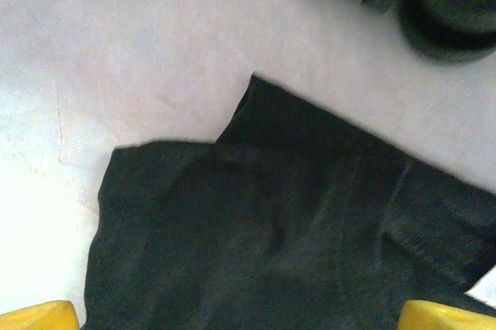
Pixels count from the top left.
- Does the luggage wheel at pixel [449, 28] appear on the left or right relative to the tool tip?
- right
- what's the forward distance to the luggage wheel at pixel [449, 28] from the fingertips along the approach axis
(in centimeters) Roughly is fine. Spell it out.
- ten centimetres
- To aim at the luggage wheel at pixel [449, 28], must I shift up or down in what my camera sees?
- up
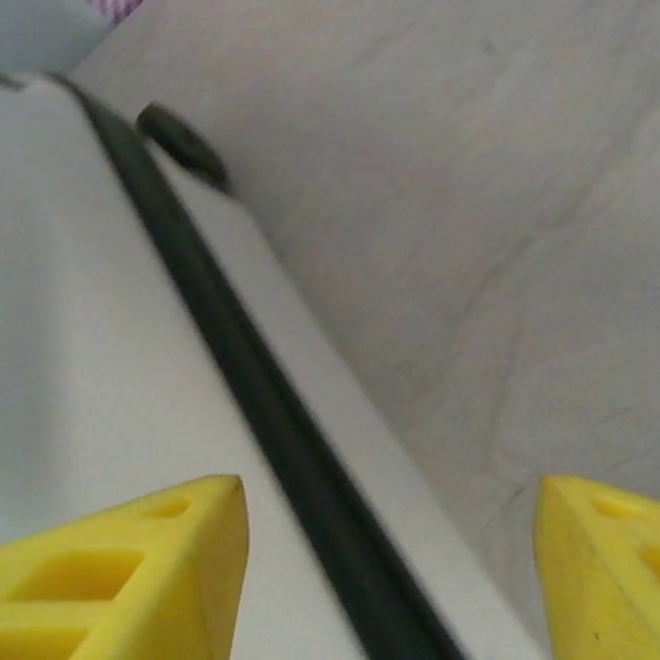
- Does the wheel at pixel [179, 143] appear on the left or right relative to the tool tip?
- left
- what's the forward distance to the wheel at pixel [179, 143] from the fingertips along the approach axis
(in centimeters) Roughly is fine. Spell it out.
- twenty-eight centimetres
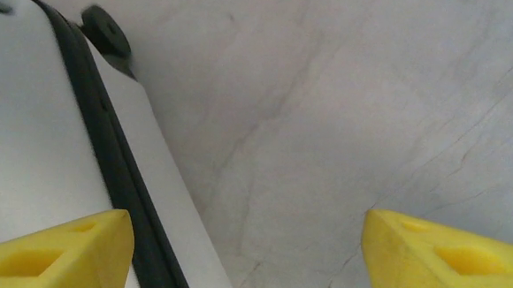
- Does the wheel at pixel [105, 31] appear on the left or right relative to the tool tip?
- left
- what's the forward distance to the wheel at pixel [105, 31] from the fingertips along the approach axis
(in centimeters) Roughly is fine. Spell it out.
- twenty-four centimetres
